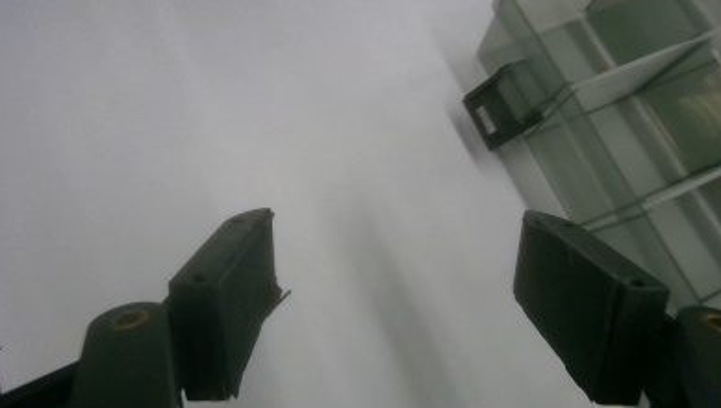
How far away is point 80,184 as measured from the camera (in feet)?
0.553

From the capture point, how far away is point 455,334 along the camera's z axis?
0.526ft

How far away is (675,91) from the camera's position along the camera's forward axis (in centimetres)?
17.2

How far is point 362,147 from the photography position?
0.179 metres

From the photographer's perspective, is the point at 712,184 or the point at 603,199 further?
the point at 712,184

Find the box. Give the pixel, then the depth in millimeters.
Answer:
(634, 123), 187 millimeters

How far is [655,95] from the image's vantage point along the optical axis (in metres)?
0.182

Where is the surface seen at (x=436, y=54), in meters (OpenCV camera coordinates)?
(0.036, -0.071, 0.193)

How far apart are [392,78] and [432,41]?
29mm

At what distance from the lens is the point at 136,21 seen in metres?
0.188

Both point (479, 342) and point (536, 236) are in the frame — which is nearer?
point (536, 236)

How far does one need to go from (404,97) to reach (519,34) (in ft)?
0.177

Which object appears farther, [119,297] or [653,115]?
[653,115]

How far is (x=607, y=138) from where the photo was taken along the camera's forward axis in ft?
0.606

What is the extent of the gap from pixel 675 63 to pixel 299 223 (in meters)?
0.168

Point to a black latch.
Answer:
(499, 106)

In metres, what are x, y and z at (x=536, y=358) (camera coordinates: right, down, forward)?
(0.070, 0.062, 0.160)

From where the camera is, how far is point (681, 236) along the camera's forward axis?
17.4cm

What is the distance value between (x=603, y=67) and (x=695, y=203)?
75 mm
